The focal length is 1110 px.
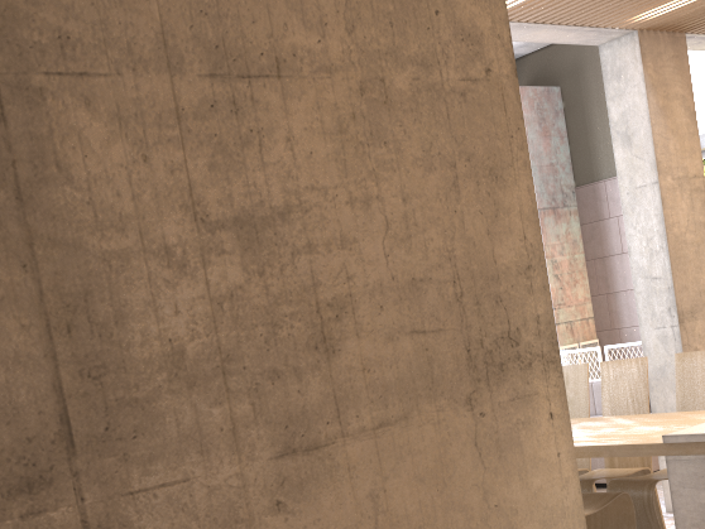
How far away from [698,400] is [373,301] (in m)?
3.73

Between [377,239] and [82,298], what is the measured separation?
882 millimetres

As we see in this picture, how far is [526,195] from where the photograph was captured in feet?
11.5

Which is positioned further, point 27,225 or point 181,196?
point 181,196

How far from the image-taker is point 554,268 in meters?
15.3

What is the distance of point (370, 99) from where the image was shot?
318 centimetres

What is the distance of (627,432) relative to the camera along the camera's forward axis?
554cm

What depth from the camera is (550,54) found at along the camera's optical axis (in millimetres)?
15935

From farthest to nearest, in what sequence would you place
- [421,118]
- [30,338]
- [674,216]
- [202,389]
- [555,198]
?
[555,198]
[674,216]
[421,118]
[202,389]
[30,338]

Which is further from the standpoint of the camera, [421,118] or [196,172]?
[421,118]

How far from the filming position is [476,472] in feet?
10.5

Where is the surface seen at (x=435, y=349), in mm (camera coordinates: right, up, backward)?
(237, -242, -3181)

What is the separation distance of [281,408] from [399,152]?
837mm

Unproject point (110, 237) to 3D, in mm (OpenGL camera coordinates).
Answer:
(-557, 55, -2640)

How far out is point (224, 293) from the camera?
280 centimetres

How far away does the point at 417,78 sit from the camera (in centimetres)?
330

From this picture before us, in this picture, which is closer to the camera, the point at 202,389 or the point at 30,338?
the point at 30,338

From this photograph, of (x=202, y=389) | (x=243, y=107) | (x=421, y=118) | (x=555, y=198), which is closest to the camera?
(x=202, y=389)

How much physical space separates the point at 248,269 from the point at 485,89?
3.44 feet

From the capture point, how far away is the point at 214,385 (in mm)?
2734

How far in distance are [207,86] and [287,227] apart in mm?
393

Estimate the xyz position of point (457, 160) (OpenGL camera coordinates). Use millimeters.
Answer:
(312, 298, -3343)

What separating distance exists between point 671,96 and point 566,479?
4.84 meters
